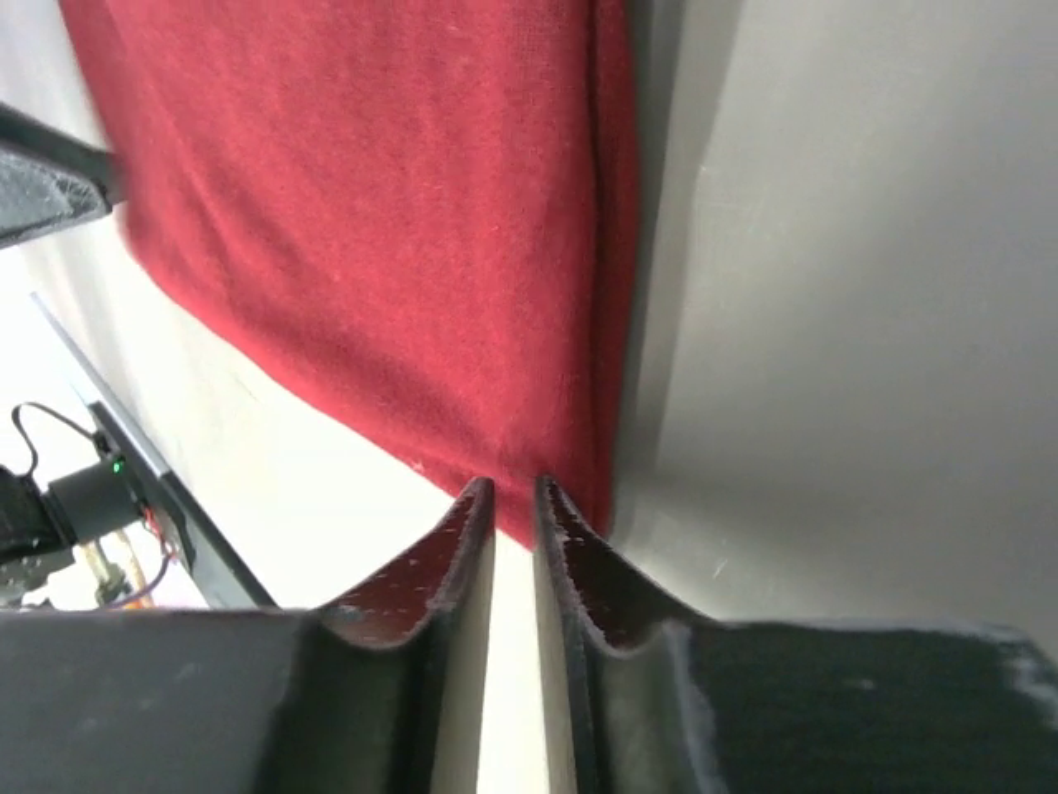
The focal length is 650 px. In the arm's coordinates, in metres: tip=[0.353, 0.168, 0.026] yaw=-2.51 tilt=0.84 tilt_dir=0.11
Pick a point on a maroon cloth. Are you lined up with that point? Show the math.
Maroon cloth: pixel (384, 191)
Going straight down, the gripper lands at: (524, 483)
Gap right in the picture ≈ -0.047 m
Gap up in the picture ≈ 0.060 m
Picture right, in the arm's axes = (cos(yaw), sin(yaw)) = (cos(-2.51), sin(-2.51)) = (-0.807, -0.590)
Picture up, in the arm's axes = (-sin(yaw), cos(yaw)) = (0.590, -0.807)
Move = gap right · picture right + gap up · picture up = -0.047 · (-0.807, -0.590) + 0.060 · (0.590, -0.807) = (0.073, -0.021) m
Goal = tip + move = (0.353, 0.168) + (0.073, -0.021) = (0.426, 0.147) m
Length of the move = √(0.073² + (-0.021)²) = 0.076 m
Lined up (within 0.02 m)? 0.076 ≥ 0.02, so no
